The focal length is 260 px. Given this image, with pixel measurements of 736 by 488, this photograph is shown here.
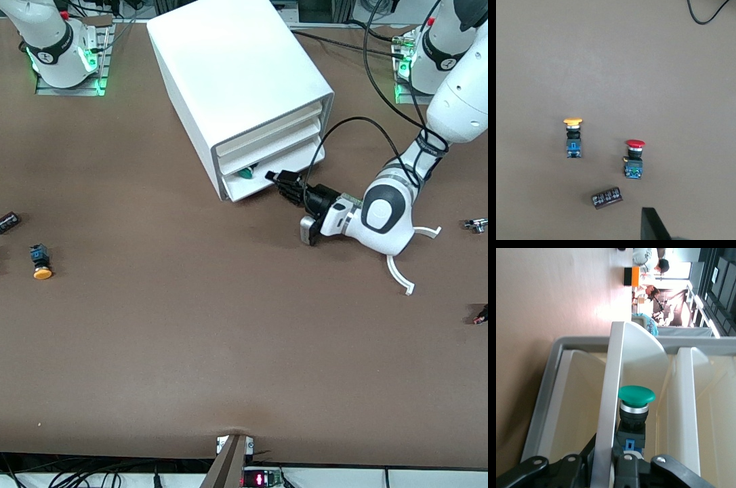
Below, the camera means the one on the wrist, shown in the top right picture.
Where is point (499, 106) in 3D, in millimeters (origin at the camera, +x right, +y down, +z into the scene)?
(-251, -30, 527)

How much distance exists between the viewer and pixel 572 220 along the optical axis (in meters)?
0.56

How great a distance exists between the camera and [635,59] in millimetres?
552

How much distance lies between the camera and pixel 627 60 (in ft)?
1.81

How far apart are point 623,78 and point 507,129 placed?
274 millimetres

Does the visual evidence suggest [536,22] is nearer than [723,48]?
Yes

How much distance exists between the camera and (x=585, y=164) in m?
0.55

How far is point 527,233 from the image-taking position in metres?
0.55

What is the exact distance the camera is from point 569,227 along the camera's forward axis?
1.832 feet

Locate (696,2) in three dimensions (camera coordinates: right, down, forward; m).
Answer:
(0.168, -0.248, 0.559)

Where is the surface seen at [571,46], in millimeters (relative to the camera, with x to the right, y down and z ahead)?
(-94, -156, 536)

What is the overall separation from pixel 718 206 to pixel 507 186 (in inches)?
18.46

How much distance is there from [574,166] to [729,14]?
461mm

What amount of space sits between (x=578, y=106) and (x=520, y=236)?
0.32 m

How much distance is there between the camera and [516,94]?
1.739 feet

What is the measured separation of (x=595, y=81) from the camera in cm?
54.6

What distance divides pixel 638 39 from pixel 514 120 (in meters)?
0.32

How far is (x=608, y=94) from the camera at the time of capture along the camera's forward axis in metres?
0.55

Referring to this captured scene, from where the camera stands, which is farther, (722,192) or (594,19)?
(722,192)

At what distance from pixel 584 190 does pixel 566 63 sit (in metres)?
0.28

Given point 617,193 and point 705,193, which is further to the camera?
point 705,193
